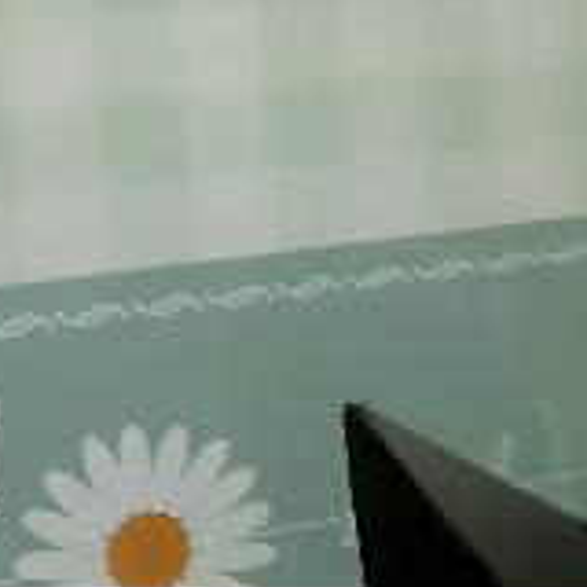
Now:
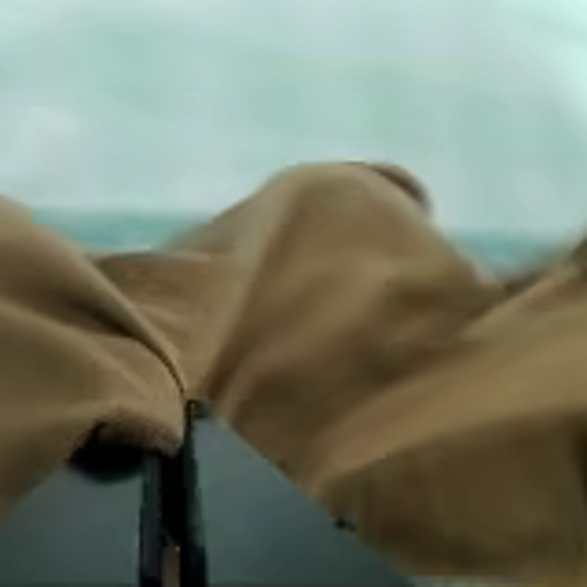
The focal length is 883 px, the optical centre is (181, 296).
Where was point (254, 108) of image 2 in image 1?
[414, 113]
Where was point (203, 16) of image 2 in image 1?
[349, 45]
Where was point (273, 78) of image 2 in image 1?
[430, 81]
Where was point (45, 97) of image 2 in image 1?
[213, 154]
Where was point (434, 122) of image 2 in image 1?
out of view
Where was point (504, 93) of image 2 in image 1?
out of view
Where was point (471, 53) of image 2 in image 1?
out of view
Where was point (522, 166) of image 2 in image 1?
out of view
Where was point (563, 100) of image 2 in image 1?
out of view
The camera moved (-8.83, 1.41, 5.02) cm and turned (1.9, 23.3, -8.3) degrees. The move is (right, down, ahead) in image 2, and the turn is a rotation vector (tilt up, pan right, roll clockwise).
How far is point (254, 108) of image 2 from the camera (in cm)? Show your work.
Match in image 1: (414, 113)
Lens distortion: small
Without the rotation = (414, 113) rotated by (-1.9, -23.3, 8.3) degrees = (71, 157)
Parallax in x = 71 - 254 = -183 px
Pixels from centre = 71 - 181 = -110 px
Depth = (focal length * move right - pixels from centre * move ahead) / parallax = (883 * (-8.83) - (-110) * 5.02) / (-183) = (-7796.89 - (-552.2)) / (-183) = -7244.69 / (-183) = 39.6 cm
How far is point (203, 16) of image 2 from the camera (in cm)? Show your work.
Match in image 1: (349, 45)
Lens distortion: small
Without the rotation = (349, 45) rotated by (-1.9, -23.3, 8.3) degrees = (19, 77)
Parallax in x = 19 - 203 = -184 px
Pixels from centre = 19 - 181 = -162 px
Depth = (focal length * move right - pixels from centre * move ahead) / parallax = (883 * (-8.83) - (-162) * 5.02) / (-184) = (-7796.89 - (-813.24)) / (-184) = -6983.65 / (-184) = 38.0 cm
